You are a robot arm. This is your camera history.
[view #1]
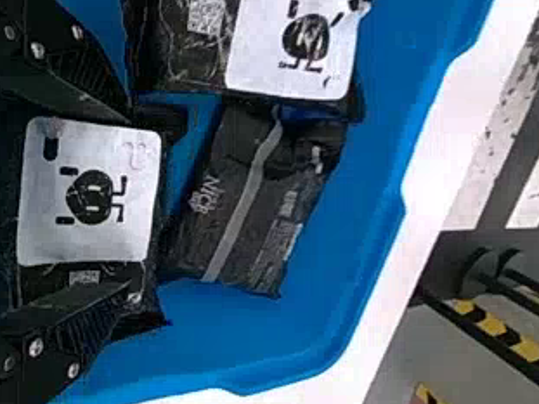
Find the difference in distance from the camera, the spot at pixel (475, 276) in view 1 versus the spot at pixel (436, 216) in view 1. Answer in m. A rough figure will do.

1.8 m

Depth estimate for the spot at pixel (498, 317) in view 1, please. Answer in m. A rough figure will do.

2.1 m

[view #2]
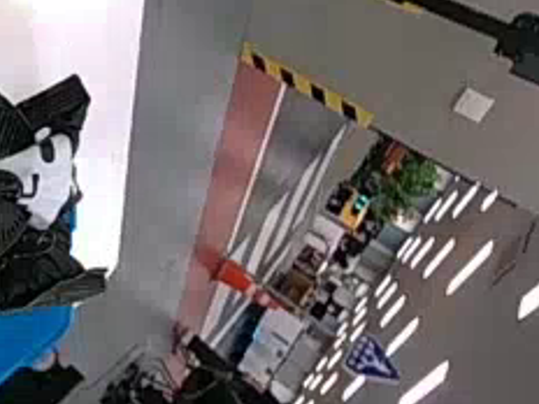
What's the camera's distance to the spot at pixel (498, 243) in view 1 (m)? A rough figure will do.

2.2 m

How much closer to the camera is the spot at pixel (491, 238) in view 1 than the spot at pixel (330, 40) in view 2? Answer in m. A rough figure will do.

0.3 m

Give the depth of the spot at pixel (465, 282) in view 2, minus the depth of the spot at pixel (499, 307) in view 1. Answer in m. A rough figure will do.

4.6 m

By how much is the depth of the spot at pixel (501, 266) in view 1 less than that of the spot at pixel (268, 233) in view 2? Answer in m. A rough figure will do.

4.2 m

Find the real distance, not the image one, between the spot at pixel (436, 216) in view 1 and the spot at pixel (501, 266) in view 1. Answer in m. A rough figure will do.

2.4 m

